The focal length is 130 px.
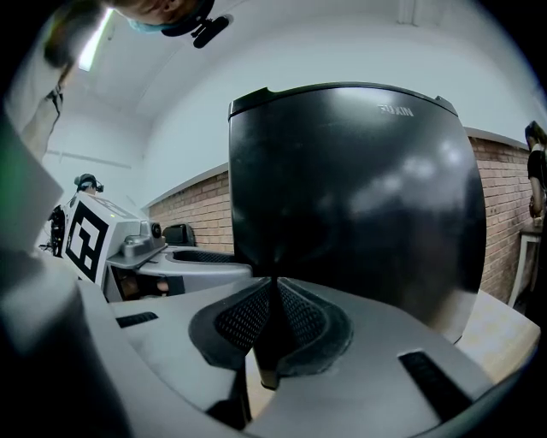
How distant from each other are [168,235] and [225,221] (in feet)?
2.123

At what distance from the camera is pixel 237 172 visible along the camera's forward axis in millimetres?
140

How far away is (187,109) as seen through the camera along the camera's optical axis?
0.982 metres

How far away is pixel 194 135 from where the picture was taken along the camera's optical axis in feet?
2.889

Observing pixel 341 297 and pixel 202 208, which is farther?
pixel 202 208

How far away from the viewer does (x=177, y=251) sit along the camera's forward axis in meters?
0.130

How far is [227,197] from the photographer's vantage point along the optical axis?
88.3 cm

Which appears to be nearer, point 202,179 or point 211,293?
point 211,293

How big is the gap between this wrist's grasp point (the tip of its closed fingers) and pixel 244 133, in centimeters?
15.6

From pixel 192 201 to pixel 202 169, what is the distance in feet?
1.293

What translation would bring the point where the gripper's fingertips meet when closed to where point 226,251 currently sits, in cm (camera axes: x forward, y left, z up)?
(76.7, 34.0, -20.9)

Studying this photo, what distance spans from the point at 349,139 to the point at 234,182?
13.2cm

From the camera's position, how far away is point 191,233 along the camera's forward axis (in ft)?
3.258

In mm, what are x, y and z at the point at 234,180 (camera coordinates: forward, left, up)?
(141, 45, 38)

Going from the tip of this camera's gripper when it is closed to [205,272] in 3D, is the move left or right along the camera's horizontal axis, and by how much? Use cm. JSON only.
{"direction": "left", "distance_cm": 4.8}

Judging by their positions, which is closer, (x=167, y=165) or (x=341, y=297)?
(x=341, y=297)

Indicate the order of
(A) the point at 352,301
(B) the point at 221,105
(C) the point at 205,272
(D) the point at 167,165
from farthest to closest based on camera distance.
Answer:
(D) the point at 167,165
(B) the point at 221,105
(C) the point at 205,272
(A) the point at 352,301

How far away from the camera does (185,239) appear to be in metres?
0.948

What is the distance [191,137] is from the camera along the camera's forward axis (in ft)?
2.932

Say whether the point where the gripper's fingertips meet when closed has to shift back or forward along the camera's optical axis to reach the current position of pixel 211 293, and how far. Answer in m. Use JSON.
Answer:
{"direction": "back", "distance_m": 0.035}

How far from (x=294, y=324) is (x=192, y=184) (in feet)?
3.872

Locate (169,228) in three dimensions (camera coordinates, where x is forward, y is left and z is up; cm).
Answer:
(100.9, 97.8, -13.5)

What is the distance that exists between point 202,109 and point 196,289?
4.549 feet

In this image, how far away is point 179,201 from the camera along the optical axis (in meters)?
1.168

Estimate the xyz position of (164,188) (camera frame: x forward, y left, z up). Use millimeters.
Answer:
(1039, 1086, 254)

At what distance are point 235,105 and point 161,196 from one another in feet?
4.889

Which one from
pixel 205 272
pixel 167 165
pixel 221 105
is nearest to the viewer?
pixel 205 272
